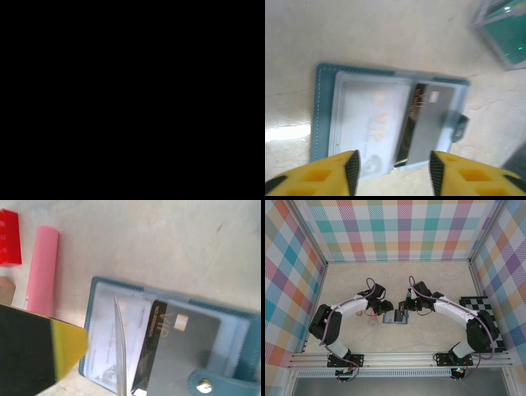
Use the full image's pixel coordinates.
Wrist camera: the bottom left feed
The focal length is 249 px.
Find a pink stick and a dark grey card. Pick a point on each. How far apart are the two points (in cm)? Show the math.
Pink stick: at (41, 269), depth: about 25.7 cm
Dark grey card: at (178, 364), depth: about 19.0 cm
Difference in the image plane: about 15.6 cm
Depth difference = 25.7 - 19.0 = 6.7 cm
Total distance = sqrt(difference in the image plane^2 + depth difference^2) = sqrt(15.6^2 + 6.7^2) = 17.0 cm
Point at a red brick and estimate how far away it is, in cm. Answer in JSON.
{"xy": [4, 237], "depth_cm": 29.8}
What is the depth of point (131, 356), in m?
0.215
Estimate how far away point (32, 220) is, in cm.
29.2
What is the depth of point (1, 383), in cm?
12.5
